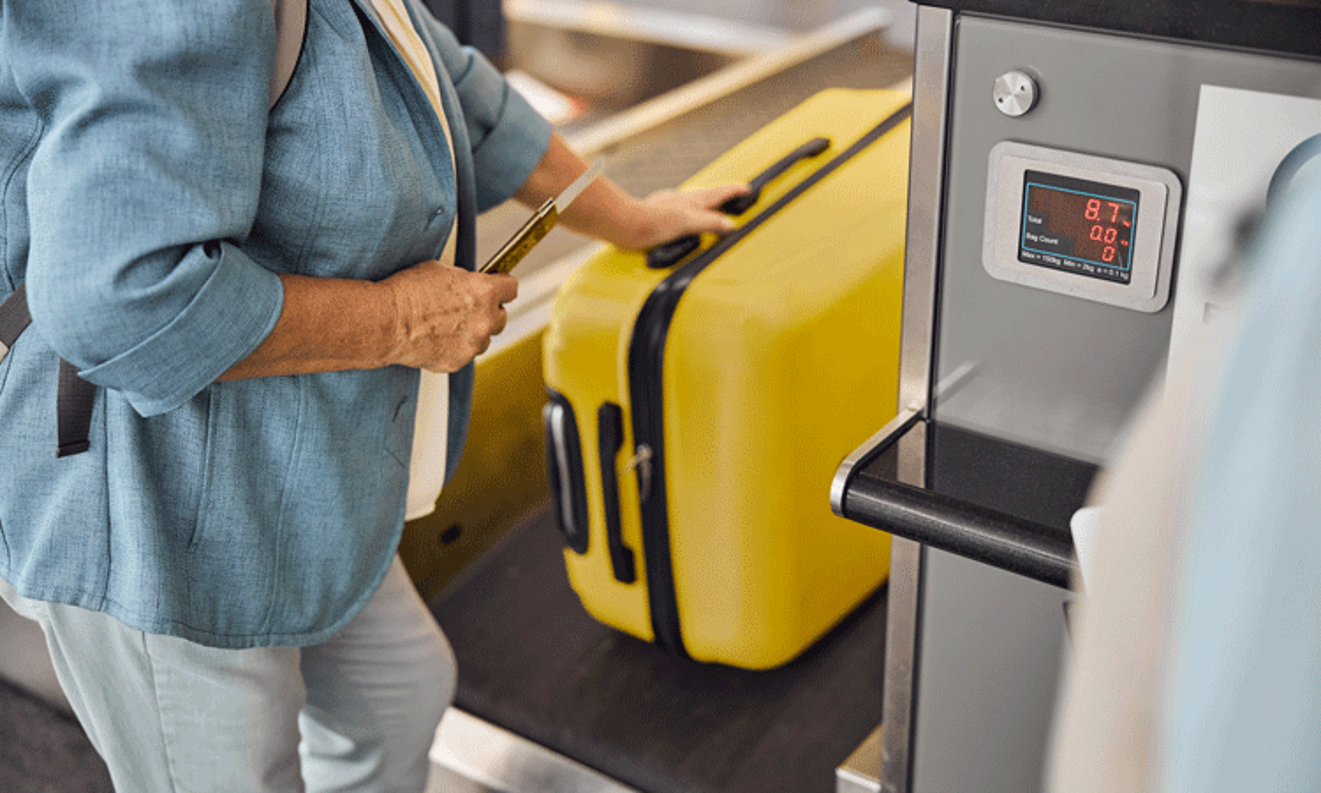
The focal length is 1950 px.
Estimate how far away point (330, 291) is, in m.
1.57
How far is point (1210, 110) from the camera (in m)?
1.44
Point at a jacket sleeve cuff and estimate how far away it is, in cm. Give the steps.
Position in the image: (198, 337)
Opposite edges: (125, 397), (277, 275)
Size in the image = √((277 - 125)² + (397 - 275)²) = 195 px
Actual size ≈ 14.9 cm
Depth = focal length × actual size / size in the image = 1950 × 14.9 / 195 = 149.0 cm
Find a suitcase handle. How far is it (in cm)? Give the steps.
Position in the image: (735, 205)
Opposite edges: (649, 266), (828, 138)
Size in the image = √((828 - 649)² + (266 - 138)²) = 220 px
Actual size ≈ 22.9 cm
Depth = focal length × actual size / size in the image = 1950 × 22.9 / 220 = 203.0 cm
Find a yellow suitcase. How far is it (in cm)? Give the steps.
Position in the image: (738, 397)
Opposite edges: (659, 640), (839, 90)
Size in the image = √((839 - 659)² + (640 - 90)²) = 579 px
Actual size ≈ 61.0 cm
Depth = focal length × actual size / size in the image = 1950 × 61.0 / 579 = 205.4 cm
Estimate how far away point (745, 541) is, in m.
2.05
